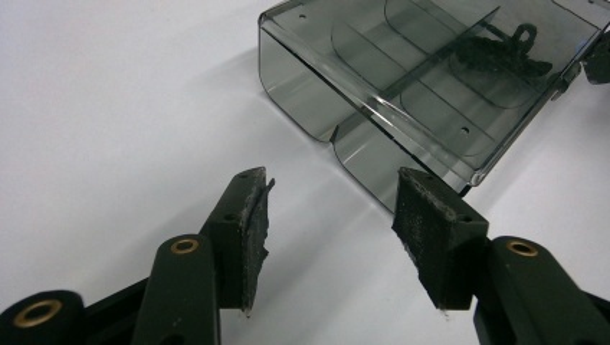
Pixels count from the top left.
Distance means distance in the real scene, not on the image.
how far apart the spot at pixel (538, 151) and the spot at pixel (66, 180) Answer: Roughly 10.6 inches
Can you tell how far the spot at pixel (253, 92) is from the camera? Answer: Roughly 7.4 inches
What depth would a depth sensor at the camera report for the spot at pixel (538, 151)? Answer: Roughly 7.9 inches
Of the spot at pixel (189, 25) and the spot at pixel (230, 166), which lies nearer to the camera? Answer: The spot at pixel (230, 166)
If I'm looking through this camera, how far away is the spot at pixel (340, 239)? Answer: Roughly 6.0 inches
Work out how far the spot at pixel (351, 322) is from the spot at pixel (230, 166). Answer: Roughly 3.7 inches
